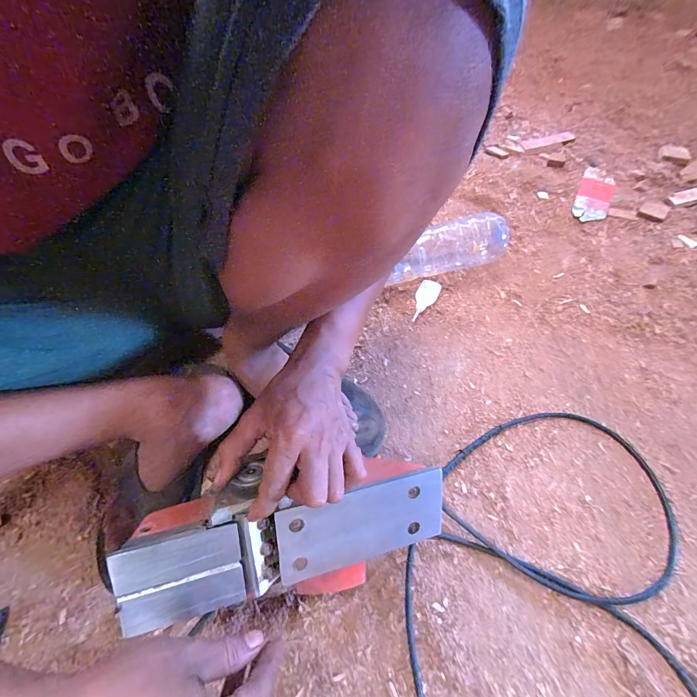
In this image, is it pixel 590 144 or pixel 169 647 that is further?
pixel 590 144

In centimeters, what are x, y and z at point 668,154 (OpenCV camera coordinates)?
(75.7, -45.9, 81.6)

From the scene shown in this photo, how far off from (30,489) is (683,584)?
806mm

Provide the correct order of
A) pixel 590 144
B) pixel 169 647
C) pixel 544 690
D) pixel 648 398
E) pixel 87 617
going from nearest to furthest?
1. pixel 169 647
2. pixel 544 690
3. pixel 87 617
4. pixel 648 398
5. pixel 590 144

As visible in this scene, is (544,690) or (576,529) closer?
(544,690)

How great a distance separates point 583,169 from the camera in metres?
0.83

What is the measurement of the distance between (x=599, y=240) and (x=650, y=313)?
0.20 metres

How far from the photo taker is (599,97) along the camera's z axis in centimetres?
101.2

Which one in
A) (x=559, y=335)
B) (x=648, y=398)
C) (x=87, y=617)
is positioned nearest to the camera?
(x=87, y=617)

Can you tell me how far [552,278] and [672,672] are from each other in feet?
1.79

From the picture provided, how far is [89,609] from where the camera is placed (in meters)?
0.39

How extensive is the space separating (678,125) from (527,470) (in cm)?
112.2

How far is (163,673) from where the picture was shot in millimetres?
210

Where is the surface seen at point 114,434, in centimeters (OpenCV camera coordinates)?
(-24.4, 9.0, 36.0)

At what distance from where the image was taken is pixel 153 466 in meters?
0.39

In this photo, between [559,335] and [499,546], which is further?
[559,335]

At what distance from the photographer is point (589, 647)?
350mm

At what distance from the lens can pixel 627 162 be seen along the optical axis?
84.0 cm

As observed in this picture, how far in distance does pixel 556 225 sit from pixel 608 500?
0.56 metres

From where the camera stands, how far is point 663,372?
52.1 centimetres

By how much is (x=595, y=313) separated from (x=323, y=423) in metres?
0.55

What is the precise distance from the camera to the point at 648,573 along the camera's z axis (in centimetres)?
38.3

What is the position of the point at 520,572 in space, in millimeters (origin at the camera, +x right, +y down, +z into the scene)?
(192, 250, 384)
